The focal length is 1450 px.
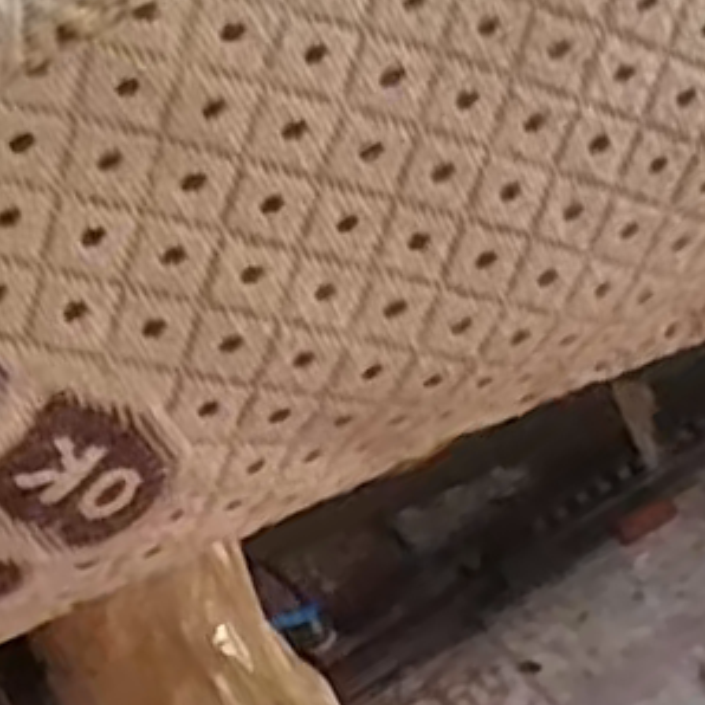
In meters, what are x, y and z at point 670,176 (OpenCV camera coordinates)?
(0.056, -0.031, 0.261)

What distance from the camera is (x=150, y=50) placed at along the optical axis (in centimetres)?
23.0

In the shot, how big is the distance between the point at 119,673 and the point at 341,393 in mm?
109

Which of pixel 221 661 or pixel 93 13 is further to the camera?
pixel 221 661

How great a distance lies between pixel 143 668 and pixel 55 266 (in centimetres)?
12.4

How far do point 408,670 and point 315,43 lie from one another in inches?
19.33

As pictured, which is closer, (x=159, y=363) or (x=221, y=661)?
(x=159, y=363)

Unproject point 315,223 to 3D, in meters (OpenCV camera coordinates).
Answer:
(-0.006, -0.021, 0.244)

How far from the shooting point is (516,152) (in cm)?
25.0

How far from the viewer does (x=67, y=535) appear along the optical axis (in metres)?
0.250

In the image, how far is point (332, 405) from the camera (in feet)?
0.845

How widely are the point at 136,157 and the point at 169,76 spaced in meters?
0.013

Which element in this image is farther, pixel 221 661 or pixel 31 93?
pixel 221 661

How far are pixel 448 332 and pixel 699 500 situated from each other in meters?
0.508

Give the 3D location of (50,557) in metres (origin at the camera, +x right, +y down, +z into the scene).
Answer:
(-0.052, 0.036, 0.253)

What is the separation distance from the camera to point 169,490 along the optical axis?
0.834 ft

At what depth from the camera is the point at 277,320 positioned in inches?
9.66

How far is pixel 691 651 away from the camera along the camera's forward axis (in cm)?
68.3

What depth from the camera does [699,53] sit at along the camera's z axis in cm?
25.6

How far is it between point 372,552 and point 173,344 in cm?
49.4

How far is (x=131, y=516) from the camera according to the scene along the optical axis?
0.253 m
